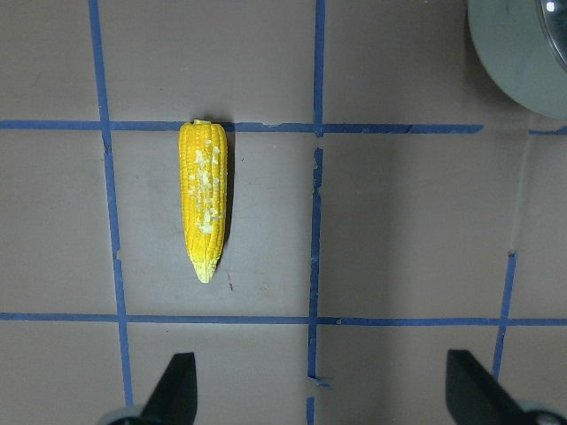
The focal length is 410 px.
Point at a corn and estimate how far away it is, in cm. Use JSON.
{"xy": [201, 137], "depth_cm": 42.0}
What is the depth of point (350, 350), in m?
0.539
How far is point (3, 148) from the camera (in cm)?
47.2
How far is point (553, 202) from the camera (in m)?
0.487
